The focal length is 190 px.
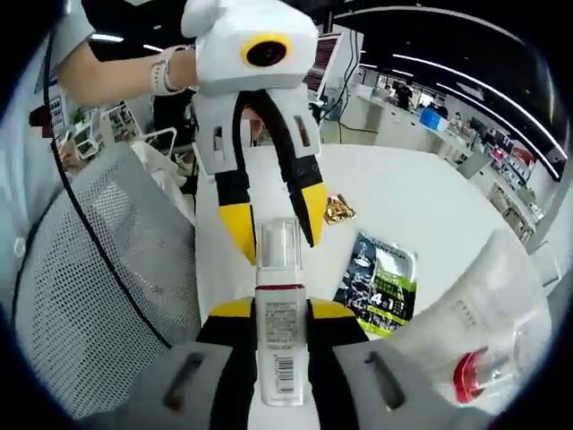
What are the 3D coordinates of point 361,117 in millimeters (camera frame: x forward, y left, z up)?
(3175, -1526, 1930)

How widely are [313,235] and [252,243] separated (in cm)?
4.9

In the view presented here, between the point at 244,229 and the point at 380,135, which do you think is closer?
the point at 244,229

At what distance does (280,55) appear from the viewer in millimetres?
78

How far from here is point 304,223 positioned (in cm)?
14.4

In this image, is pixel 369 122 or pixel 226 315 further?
pixel 369 122

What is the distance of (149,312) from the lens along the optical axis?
0.426 feet

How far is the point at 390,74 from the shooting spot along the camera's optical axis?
3650 millimetres

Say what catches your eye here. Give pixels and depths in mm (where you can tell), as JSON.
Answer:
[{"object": "grey mesh chair", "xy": [99, 270]}, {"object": "small gold wrapper", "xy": [338, 209], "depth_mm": 335}, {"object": "white skincare bottle", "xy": [280, 350], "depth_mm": 78}, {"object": "green-and-black packet", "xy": [380, 277], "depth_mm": 231}, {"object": "white table", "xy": [421, 197], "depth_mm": 404}, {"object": "clear cap", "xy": [280, 243]}]

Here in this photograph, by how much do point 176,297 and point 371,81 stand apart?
20.493 feet

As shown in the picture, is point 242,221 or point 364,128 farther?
point 364,128

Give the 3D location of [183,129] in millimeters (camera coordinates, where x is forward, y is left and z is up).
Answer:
(1230, 794, 675)

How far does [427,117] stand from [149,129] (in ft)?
10.591

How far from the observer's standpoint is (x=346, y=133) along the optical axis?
311.5 cm

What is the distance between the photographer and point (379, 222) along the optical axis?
31.8cm

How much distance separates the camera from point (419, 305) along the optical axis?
194mm

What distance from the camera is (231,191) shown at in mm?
121

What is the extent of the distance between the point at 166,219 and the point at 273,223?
0.627 feet
